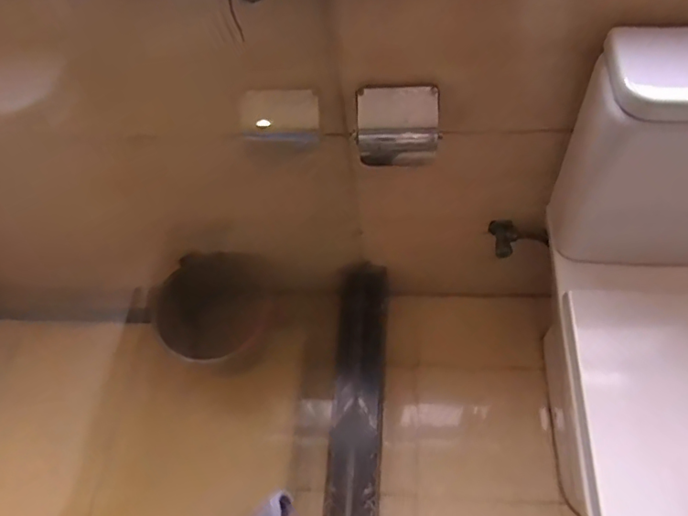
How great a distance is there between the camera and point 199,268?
114.8cm

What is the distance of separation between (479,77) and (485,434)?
0.693 m

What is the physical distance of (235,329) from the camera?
1.181m

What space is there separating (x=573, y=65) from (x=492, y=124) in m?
0.201

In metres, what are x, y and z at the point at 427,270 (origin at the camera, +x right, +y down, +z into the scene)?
(0.177, 0.026, 1.166)

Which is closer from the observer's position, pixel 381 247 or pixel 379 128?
pixel 379 128

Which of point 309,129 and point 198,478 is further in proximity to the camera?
point 198,478

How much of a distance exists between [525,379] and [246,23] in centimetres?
90.5

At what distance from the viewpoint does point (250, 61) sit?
0.740 metres

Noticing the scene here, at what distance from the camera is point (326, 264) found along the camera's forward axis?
1.098m

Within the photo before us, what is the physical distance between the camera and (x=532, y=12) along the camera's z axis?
76.4 centimetres

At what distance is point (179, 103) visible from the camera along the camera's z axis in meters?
0.809

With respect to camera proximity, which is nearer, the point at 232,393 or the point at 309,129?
the point at 309,129

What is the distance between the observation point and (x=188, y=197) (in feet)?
3.253

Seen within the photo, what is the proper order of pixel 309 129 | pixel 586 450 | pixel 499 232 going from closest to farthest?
pixel 586 450 < pixel 309 129 < pixel 499 232

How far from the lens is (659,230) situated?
786 millimetres

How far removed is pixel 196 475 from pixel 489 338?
664 millimetres

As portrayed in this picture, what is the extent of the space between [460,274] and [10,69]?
0.857 m

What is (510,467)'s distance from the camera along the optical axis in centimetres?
106.0

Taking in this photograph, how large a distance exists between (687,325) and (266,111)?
673 millimetres

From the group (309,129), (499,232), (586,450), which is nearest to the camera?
(586,450)

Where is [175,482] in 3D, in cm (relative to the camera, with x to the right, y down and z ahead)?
(-32.6, 43.5, 108.4)

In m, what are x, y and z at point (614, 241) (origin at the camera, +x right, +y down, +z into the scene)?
(0.407, -0.024, 0.823)
